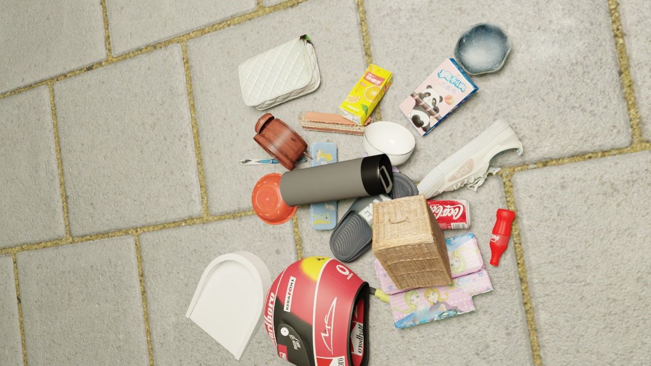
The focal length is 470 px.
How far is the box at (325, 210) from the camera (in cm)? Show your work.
Edges: (324, 142), (323, 230)
Actual span across the line of sight ≈ 20.7 cm
Apparent span = √((324 − 323)² + (230 − 142)²) = 88 px
Depth = focal length × actual span / apparent span = 470 × 20.7 / 88 = 110.6 cm
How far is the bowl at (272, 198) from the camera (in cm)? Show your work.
Edges: (261, 177), (283, 223)
Actual span across the line of sight ≈ 12.5 cm
Apparent span = √((283 − 261)² + (223 − 177)²) = 51 px
Depth = focal length × actual span / apparent span = 470 × 12.5 / 51 = 115.2 cm
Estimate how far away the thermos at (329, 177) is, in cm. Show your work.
Edges: (279, 189), (393, 173)
Actual span across the line of sight ≈ 24.7 cm
Apparent span = √((393 − 279)² + (189 − 173)²) = 115 px
Depth = focal length × actual span / apparent span = 470 × 24.7 / 115 = 100.9 cm
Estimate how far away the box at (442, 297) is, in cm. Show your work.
Edges: (386, 298), (485, 268)
Actual span across the line of sight ≈ 22.2 cm
Apparent span = √((485 − 386)² + (298 − 268)²) = 103 px
Depth = focal length × actual span / apparent span = 470 × 22.2 / 103 = 101.3 cm
